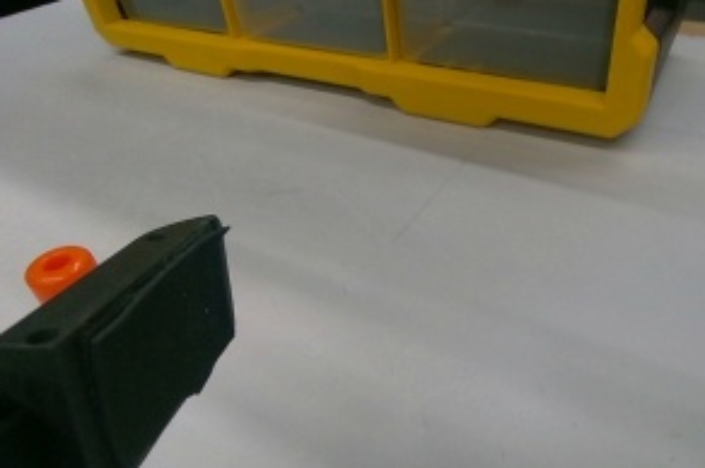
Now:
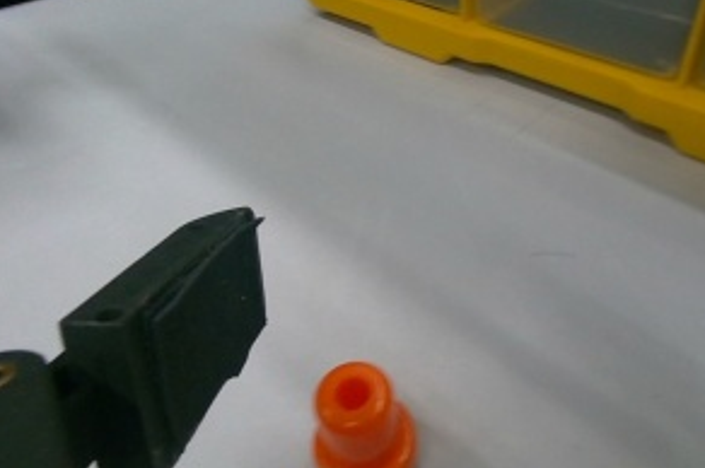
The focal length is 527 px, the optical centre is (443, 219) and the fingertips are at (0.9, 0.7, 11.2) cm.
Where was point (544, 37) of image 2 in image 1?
[295, 41]
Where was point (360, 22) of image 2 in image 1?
[153, 53]
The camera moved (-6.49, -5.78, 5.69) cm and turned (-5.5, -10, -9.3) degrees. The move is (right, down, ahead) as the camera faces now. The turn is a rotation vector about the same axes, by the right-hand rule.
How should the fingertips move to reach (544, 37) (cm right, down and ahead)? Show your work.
Same point in image 1: (295, 41)
Lens distortion: small
Without the rotation = (295, 41) rotated by (5.5, 10, 9.3) degrees = (421, -26)
Disparity in x = 421 - 544 = -123 px
Pixels from centre = 421 - 443 = -22 px
Depth = (focal length · move right - pixels from centre · move ahead) / disparity = (527 · (-6.49) - (-22) · 5.69) / (-123) = (-3420.23 - (-125.18)) / (-123) = -3295.05 / (-123) = 26.8 cm
Right of the camera = (x - centre x) · depth / focal length = (544 - 443) · 26.8 / 527 = 5.1 cm
Down from the camera = (y - centre y) · depth / focal length = (37 - 219) · 26.8 / 527 = -9.3 cm
Offset = (right, down, depth) - fingertips = (5.1, -9.3, 26.8) - (0.9, 0.7, 11.2) = (4.2, -10.0, 15.6) cm
Between the fingers? no
